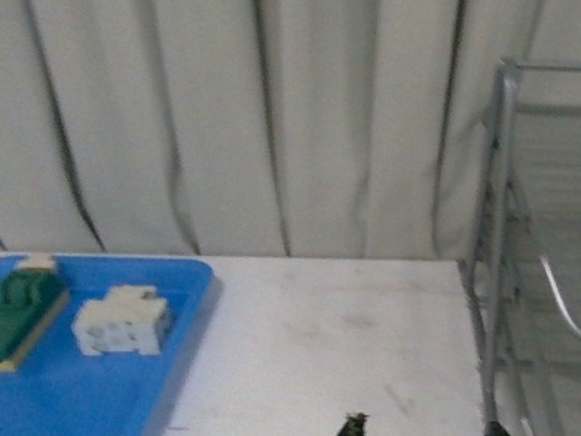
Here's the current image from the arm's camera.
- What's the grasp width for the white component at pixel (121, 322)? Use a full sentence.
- The estimated width of the white component at pixel (121, 322) is 0.085 m.
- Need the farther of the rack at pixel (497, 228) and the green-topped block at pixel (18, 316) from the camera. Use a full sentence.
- For the rack at pixel (497, 228) versus the green-topped block at pixel (18, 316), the deeper object is the green-topped block.
